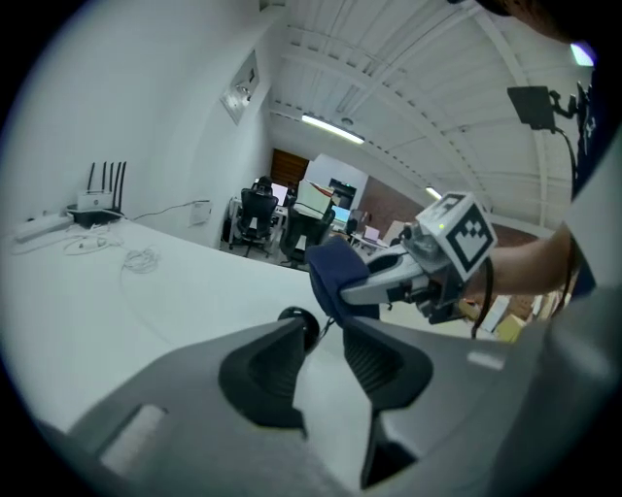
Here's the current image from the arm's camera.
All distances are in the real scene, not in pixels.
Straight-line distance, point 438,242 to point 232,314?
33.3 centimetres

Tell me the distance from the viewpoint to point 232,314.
24.4 centimetres

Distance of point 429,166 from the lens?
267.8 centimetres

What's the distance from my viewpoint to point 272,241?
253.3 centimetres

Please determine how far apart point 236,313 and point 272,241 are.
238.0 centimetres

